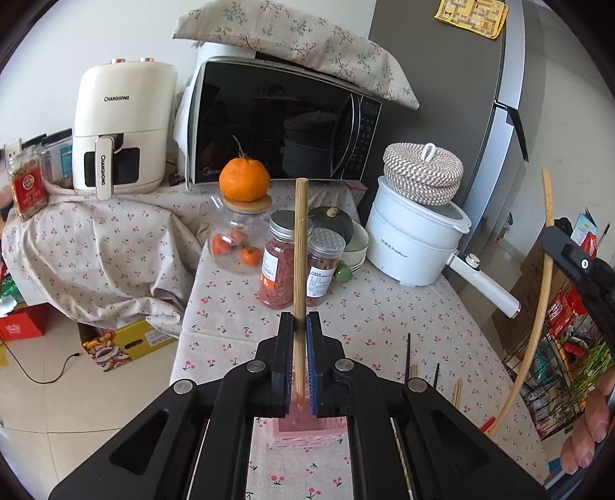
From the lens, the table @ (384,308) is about 424 millimeters away.
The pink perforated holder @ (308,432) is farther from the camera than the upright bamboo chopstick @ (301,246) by 28 millimeters.
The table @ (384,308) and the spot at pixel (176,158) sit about 601 millimeters from each other.
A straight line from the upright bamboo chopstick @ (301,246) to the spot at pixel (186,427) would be 95 millimeters long.
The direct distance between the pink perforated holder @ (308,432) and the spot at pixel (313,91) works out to 553 millimeters.
